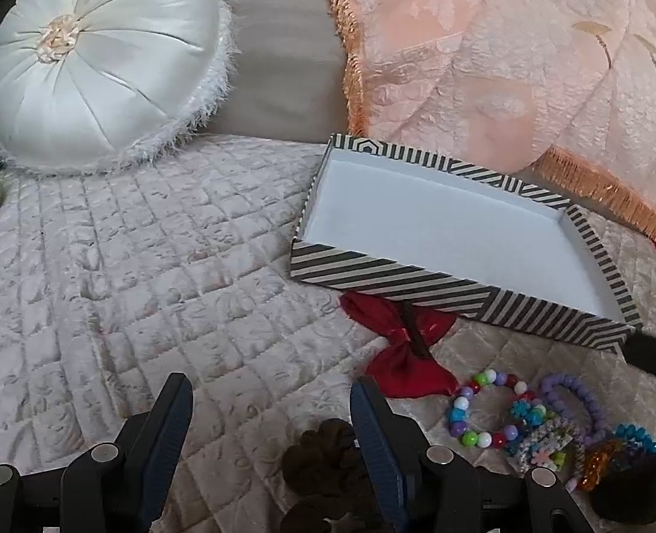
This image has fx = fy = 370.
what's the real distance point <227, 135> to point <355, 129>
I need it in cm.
19.1 cm

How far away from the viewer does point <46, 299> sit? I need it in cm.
22.5 cm

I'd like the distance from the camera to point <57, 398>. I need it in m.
0.169 m

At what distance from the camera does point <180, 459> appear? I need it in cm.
16.3 cm

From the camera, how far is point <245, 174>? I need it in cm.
40.4 cm

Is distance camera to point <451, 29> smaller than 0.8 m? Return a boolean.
True

